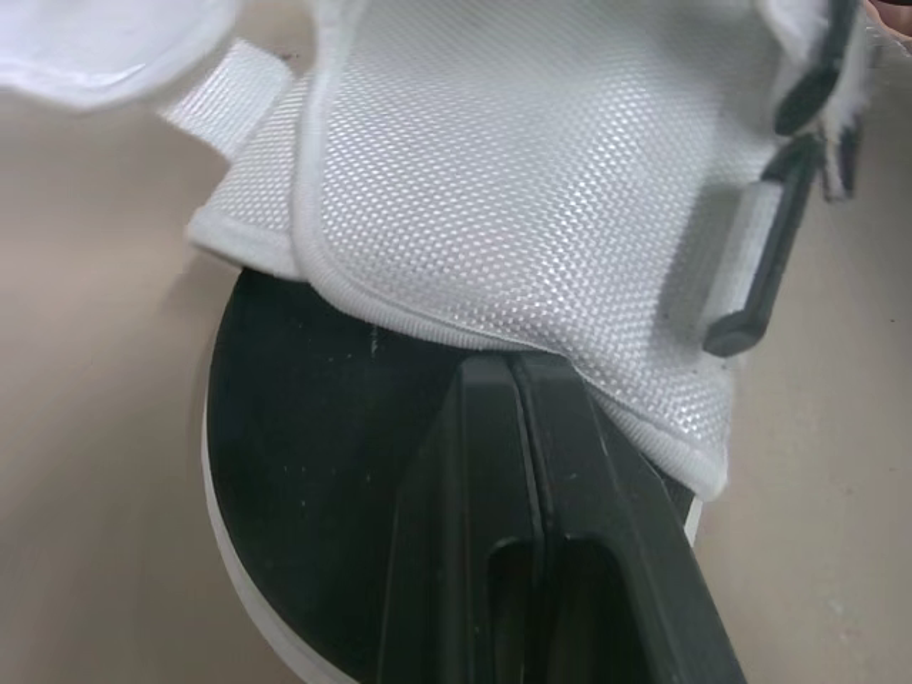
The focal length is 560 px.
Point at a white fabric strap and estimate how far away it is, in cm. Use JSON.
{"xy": [223, 110], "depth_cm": 11.8}
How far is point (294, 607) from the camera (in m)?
0.085
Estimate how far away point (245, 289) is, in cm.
11.4
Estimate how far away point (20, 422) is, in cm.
11.8
